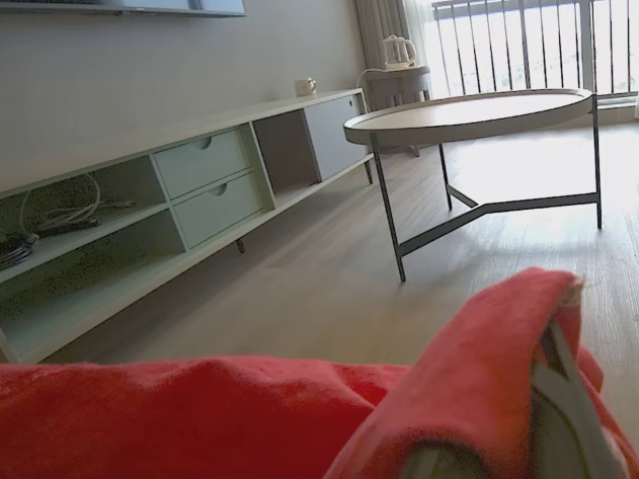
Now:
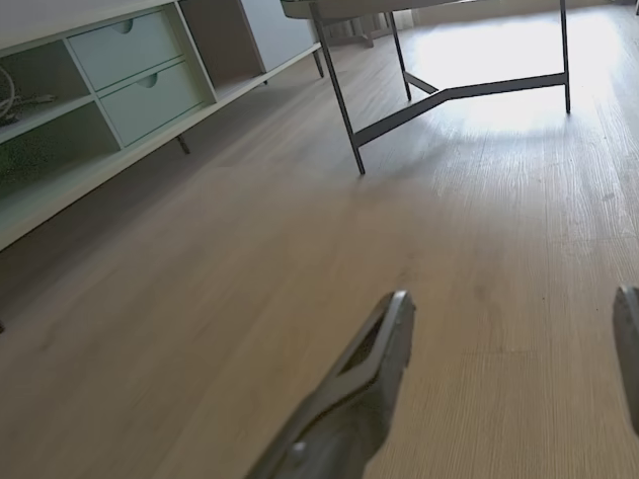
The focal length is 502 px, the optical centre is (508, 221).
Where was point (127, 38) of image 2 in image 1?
[204, 153]
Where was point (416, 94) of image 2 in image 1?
[457, 206]
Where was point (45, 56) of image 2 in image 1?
[131, 167]
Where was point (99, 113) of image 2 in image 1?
[171, 219]
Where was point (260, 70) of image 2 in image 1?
[317, 179]
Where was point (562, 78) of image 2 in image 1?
[594, 197]
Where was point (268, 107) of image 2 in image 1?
[320, 211]
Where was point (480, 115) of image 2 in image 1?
[516, 226]
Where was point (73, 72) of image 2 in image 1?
[154, 182]
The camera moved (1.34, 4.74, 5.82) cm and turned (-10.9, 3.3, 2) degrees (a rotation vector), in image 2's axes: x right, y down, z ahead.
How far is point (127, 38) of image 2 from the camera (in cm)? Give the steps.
In image 1: (204, 153)
Lens distortion: too large to triangulate
Estimated depth ~ 131.9 cm
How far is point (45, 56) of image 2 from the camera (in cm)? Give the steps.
In image 1: (131, 167)
Lens distortion: too large to triangulate
Estimated depth ~ 115.5 cm
